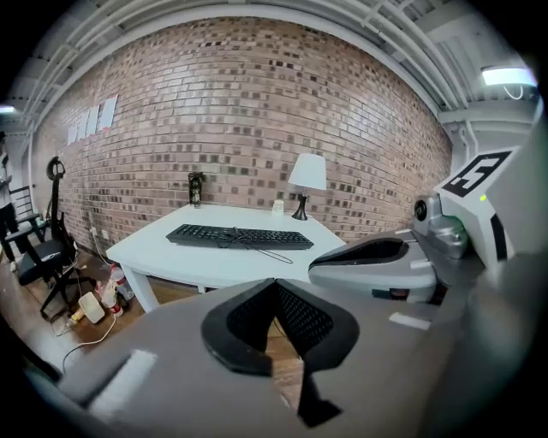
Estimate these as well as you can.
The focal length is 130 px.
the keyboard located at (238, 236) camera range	0.392 metres
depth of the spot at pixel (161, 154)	0.641 metres
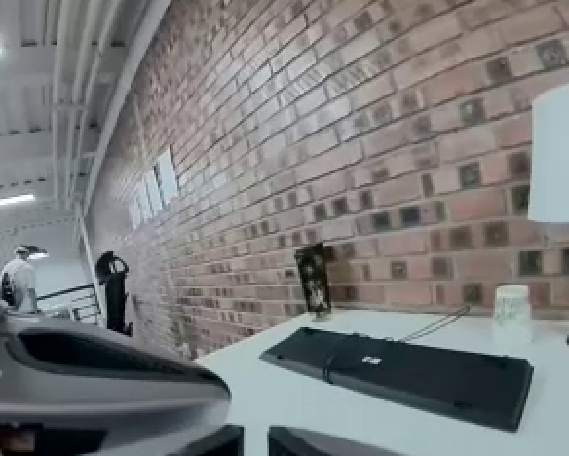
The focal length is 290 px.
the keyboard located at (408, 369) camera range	0.371 metres
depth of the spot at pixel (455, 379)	0.319 metres
